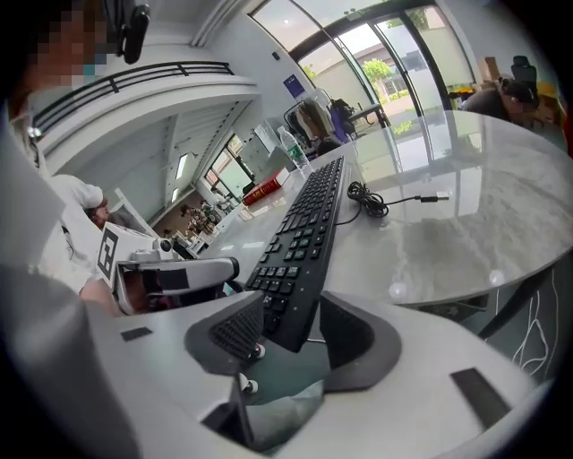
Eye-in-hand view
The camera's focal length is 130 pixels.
<question>Judging by depth only, is the point at (191, 131) nearer to the viewer than the point at (377, 167)?</question>
<answer>no</answer>
<question>Is the point at (320, 218) at less than 95 mm from the camera?</question>
<answer>no</answer>
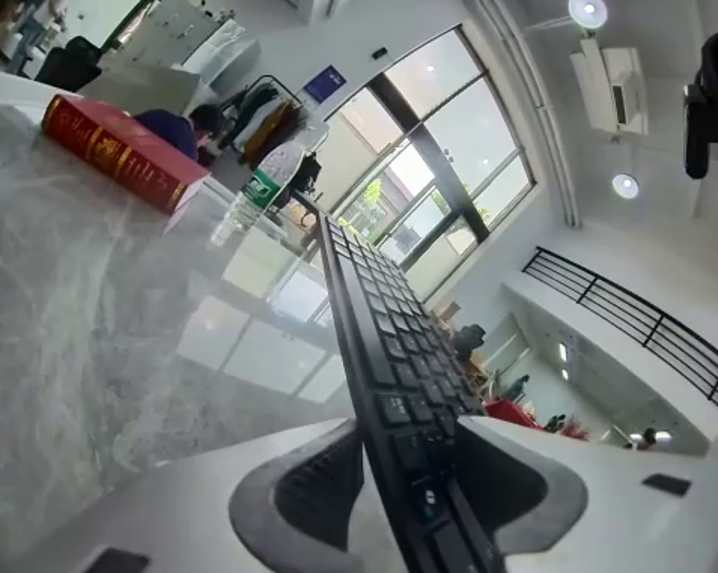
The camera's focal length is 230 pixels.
<question>Judging by depth only, is the point at (375, 218) nearer to the viewer than the point at (518, 363)?</question>
<answer>yes</answer>
<question>Is the point at (369, 230) at less than 9000 mm from the camera?</question>
<answer>yes</answer>
